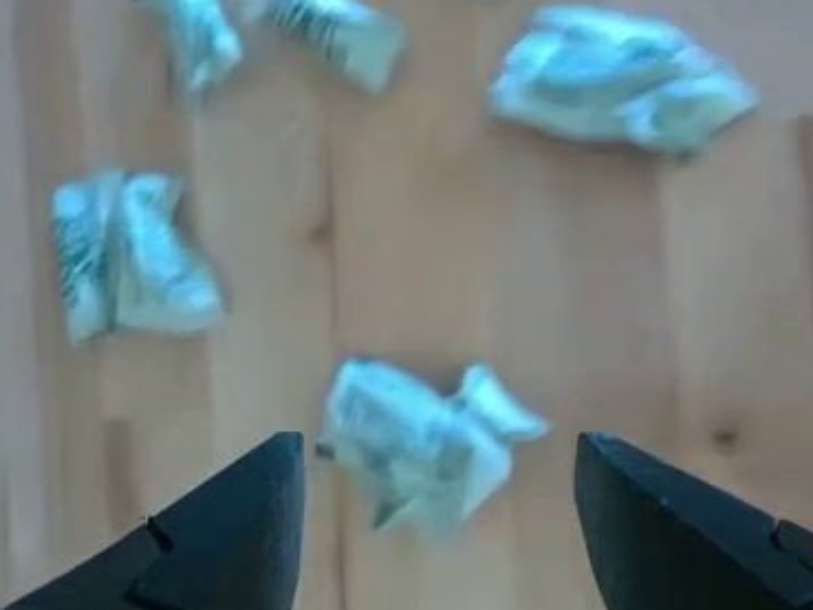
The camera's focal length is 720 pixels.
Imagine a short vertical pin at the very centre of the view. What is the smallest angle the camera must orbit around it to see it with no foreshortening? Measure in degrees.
70
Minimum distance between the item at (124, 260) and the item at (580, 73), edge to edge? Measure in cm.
9
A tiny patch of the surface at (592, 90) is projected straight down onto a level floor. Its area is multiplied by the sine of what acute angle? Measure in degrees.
88
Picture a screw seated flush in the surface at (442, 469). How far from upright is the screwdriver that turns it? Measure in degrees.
8
